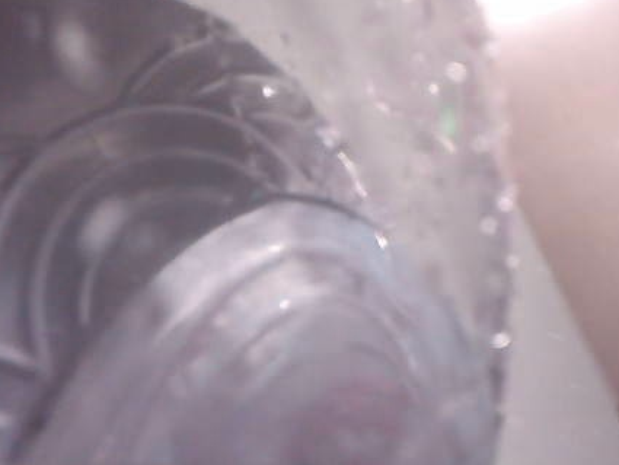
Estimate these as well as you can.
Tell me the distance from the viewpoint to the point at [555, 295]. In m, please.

approx. 0.410 metres

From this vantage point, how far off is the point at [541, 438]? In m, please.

approx. 0.367 metres

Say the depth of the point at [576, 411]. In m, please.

approx. 0.399 metres

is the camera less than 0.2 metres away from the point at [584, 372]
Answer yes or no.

no

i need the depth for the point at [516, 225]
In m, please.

approx. 0.394 metres

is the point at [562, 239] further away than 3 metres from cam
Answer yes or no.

no

